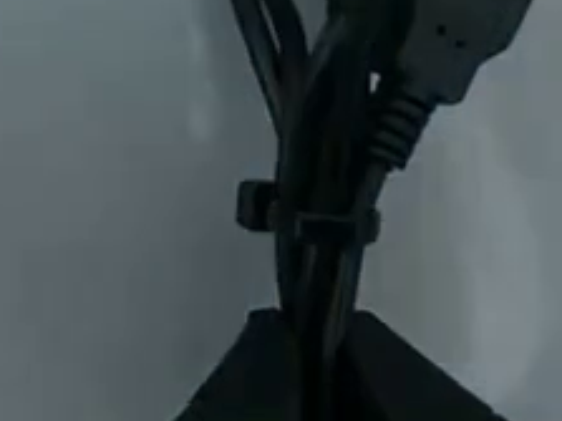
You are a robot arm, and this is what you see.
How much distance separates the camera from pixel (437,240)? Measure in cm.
Close to 12.5 cm.
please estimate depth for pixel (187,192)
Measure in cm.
Roughly 11.6 cm from the viewpoint.
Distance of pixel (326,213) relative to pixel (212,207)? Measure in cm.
~2.4 cm
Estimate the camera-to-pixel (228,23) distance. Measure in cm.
Pixel (228,23) sits about 11.4 cm away.
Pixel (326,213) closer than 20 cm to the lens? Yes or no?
yes
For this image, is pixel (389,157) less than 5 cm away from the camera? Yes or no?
no
